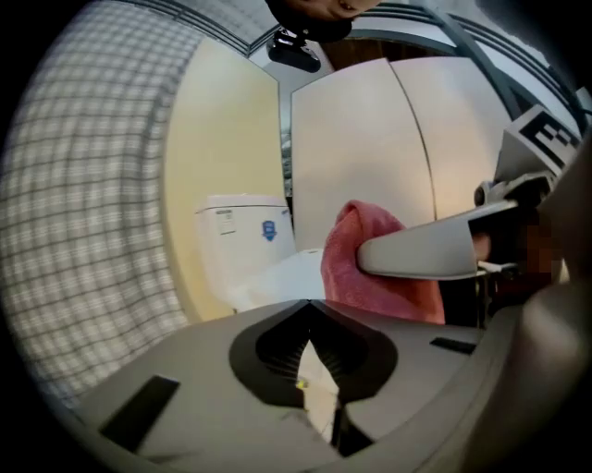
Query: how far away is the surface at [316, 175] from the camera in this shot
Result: 81.7 cm
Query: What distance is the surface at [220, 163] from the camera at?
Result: 55.4 cm
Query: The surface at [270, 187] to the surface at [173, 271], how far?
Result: 63.0 cm
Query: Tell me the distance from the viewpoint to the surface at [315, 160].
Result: 81.3 cm
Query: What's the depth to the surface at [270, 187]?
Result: 77.7 cm
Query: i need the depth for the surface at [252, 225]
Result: 41.2 cm
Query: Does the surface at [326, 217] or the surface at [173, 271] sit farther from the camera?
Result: the surface at [326, 217]
